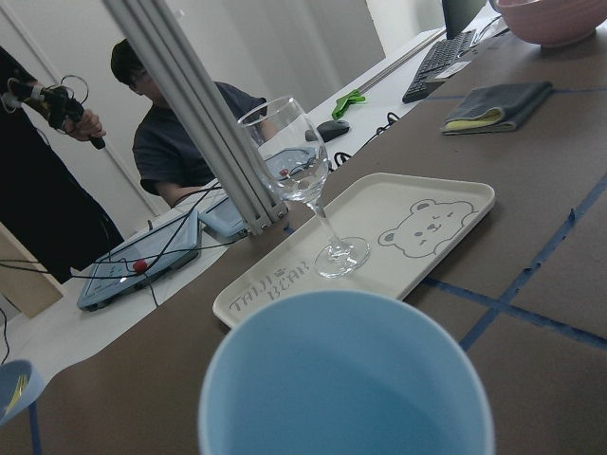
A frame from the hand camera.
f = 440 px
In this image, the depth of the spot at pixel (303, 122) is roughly 43 cm.
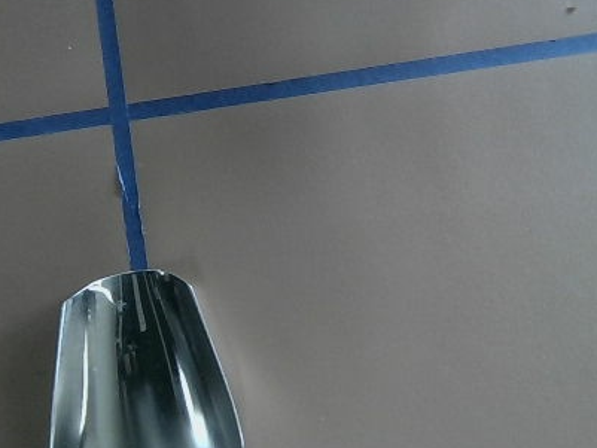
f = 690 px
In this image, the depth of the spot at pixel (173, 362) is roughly 36 cm.
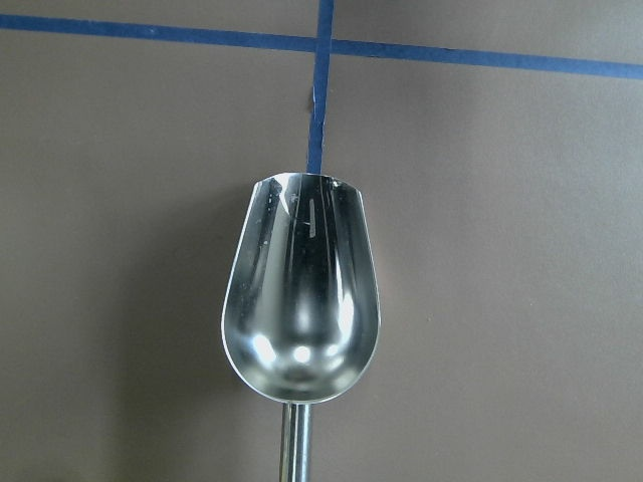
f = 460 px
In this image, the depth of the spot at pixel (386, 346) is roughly 33 cm.
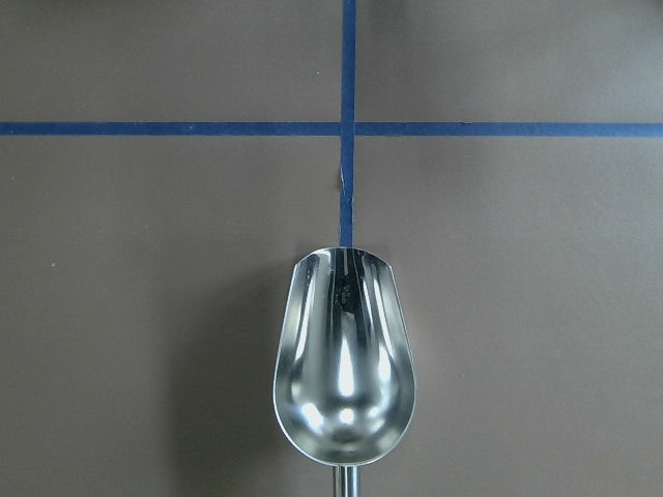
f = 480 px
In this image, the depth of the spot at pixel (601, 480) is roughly 36 cm.
